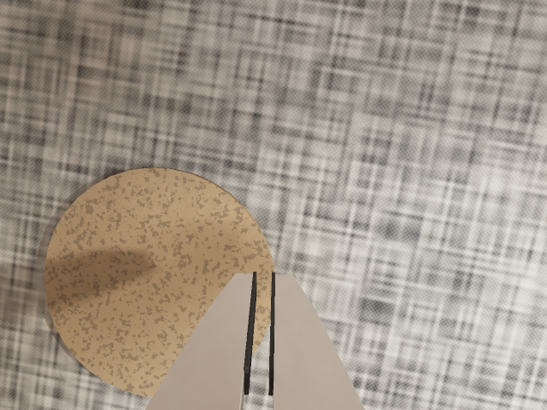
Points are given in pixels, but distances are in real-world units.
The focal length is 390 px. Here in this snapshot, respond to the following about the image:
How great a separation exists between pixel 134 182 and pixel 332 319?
88 millimetres

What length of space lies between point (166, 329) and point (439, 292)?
0.101 meters

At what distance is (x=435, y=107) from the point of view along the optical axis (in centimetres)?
13.5

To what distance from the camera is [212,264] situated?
141 mm

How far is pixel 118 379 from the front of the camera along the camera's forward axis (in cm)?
14.8

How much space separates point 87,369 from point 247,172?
0.100 meters

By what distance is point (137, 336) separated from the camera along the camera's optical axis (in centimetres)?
14.6

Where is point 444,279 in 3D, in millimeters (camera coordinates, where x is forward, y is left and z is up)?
(140, -62, -27)

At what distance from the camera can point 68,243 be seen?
14.5 centimetres

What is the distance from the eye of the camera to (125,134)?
14.3 cm

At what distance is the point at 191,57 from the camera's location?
0.139 metres

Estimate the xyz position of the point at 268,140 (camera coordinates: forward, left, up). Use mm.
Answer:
(140, 2, 23)

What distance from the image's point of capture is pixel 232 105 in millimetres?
139

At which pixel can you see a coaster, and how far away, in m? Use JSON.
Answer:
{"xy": [149, 271], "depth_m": 0.143}

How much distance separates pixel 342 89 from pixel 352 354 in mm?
97
